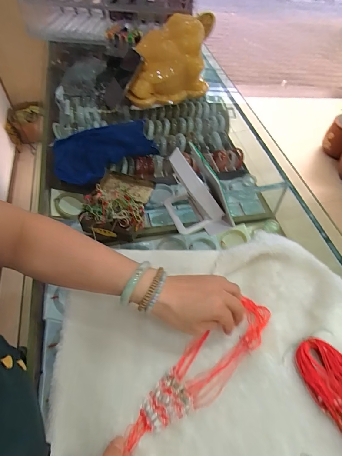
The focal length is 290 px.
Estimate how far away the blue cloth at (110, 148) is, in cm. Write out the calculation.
Opposite edges: (56, 177), (153, 141)
Physical span ≈ 25.2 cm
Span in the image = √((153 − 56)² + (177 − 141)²) = 103 px
Distance from the camera = focal length × physical span ÷ span in the image = 290 × 25.2 ÷ 103 = 71.0 cm
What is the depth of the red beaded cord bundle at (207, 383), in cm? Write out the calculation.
Opposite edges: (255, 302), (128, 451)
Physical span ≈ 27.4 cm
Span in the image = √((255 − 128)² + (451 − 302)²) = 196 px
Distance from the camera = focal length × physical span ÷ span in the image = 290 × 27.4 ÷ 196 = 40.5 cm
